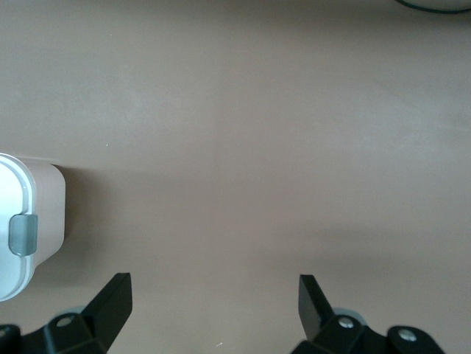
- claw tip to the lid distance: 433 millimetres.
